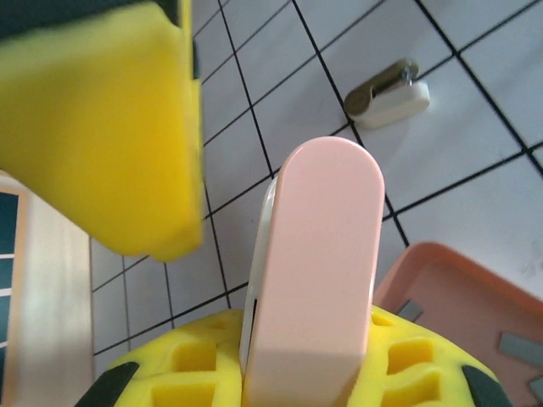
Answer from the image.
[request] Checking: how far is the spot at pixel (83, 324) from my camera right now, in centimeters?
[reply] Measured from the camera, the spot at pixel (83, 324) is 53.0 cm away.
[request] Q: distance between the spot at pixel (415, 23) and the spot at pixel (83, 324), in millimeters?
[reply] The distance of the spot at pixel (415, 23) from the spot at pixel (83, 324) is about 602 mm.
